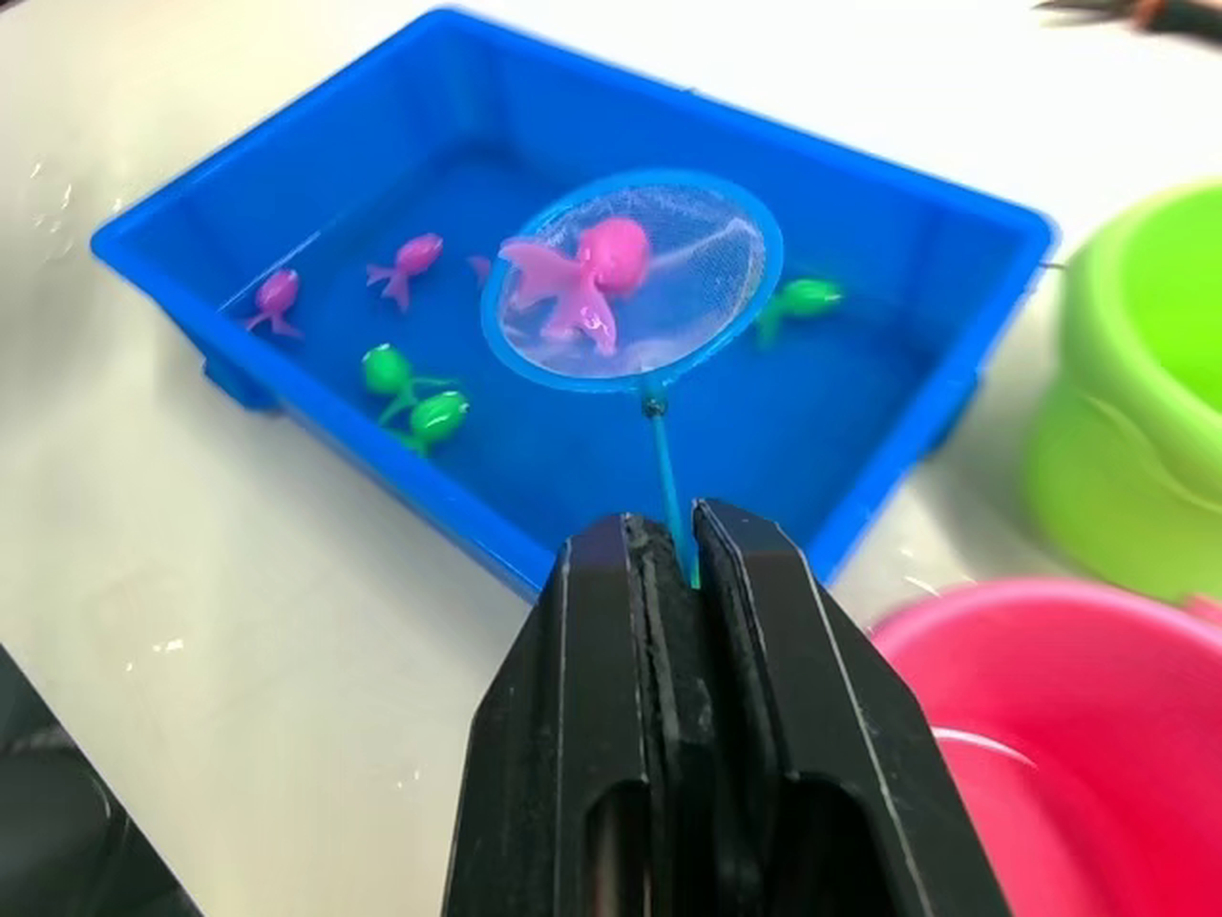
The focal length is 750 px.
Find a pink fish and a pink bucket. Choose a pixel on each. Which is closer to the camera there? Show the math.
Pink fish: pixel (413, 258), depth ≈ 34.6 cm
Pink bucket: pixel (1079, 830), depth ≈ 20.1 cm
Compare the depths: 20.1 < 34.6
Closer to the camera: pink bucket
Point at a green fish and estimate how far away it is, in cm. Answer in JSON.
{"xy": [808, 297], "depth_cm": 29.5}
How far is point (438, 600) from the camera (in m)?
0.28
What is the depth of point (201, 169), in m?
0.31
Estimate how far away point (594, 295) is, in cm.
18.8
